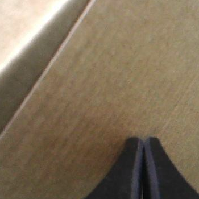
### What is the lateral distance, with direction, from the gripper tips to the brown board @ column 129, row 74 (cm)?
left: 0.5

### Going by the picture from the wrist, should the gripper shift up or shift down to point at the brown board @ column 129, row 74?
up

